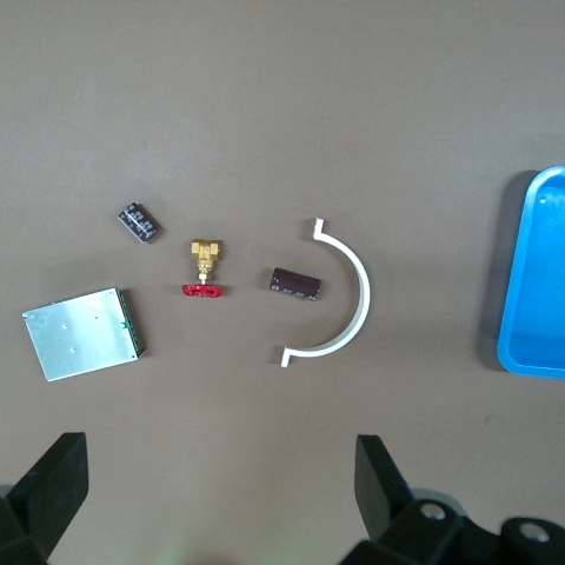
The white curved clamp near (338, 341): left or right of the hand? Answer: It's right for the white curved clamp near (338, 341).
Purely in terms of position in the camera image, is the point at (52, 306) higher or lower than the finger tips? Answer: The point at (52, 306) is higher in the camera image.
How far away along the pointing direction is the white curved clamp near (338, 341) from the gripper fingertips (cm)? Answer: The white curved clamp near (338, 341) is 42.8 cm ahead.
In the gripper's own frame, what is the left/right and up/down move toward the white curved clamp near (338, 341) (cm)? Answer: Aligning the claw with the white curved clamp near (338, 341) in the tool frame takes 12.5 cm to the right and 4.6 cm down.
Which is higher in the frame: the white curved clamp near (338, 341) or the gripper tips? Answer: In the frame, the white curved clamp near (338, 341) appears higher than the gripper tips.
